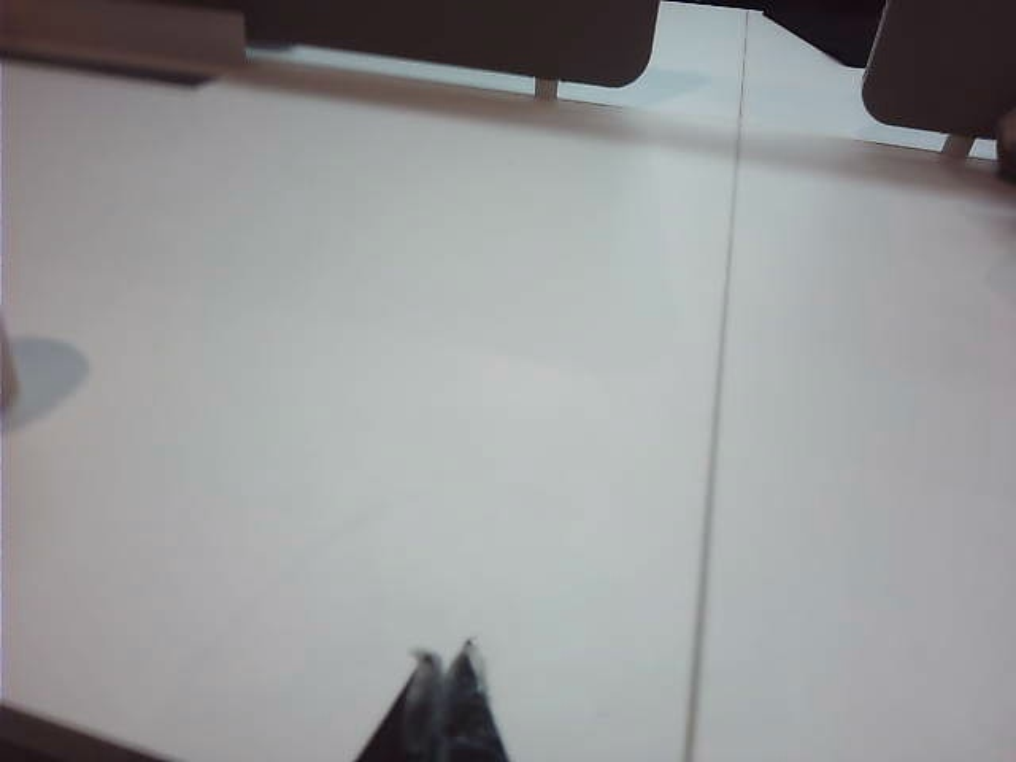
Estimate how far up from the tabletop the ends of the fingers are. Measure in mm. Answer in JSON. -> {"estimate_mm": 121}
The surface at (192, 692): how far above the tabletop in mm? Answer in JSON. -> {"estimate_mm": 0}
